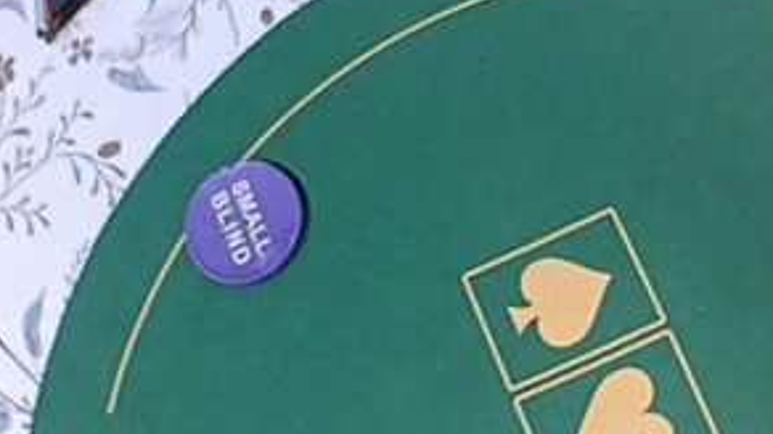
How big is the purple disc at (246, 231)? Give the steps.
Actual size: about 4.5 cm
Edges: (246, 162), (246, 284)
Size in pixels = 284 - 162 = 122 px
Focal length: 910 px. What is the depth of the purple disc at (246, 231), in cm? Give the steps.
Distance = focal length * actual size / size in pixels = 910 * 4.5 / 122 = 33.6 cm
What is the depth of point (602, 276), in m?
0.290
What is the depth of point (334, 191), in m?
0.323
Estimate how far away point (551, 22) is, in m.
0.325
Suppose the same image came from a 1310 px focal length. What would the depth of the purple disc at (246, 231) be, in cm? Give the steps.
Distance = focal length * actual size / size in pixels = 1310 * 4.5 / 122 = 48.3 cm
